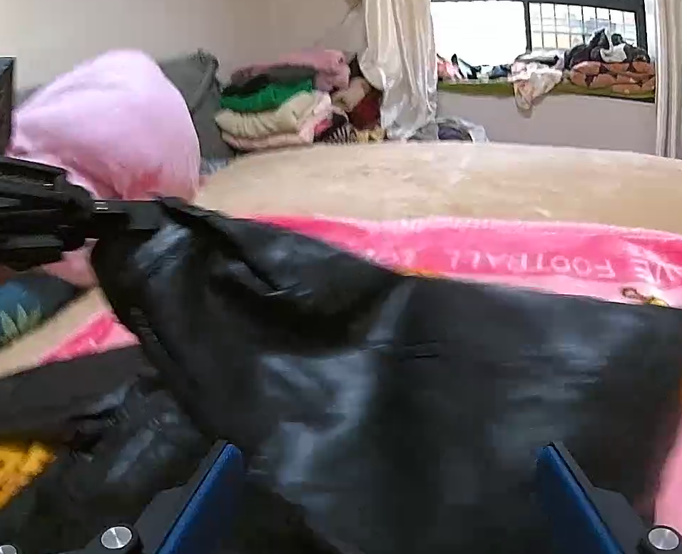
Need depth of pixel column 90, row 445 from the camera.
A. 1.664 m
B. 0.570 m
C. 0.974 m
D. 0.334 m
D
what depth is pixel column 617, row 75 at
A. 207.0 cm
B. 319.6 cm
A
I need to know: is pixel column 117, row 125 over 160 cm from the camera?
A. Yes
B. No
B
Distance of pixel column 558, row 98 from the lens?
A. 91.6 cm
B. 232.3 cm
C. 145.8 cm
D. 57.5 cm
B
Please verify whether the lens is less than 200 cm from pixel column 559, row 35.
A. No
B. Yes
A
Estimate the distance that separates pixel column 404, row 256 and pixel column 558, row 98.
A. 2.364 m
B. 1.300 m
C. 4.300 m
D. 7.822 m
A
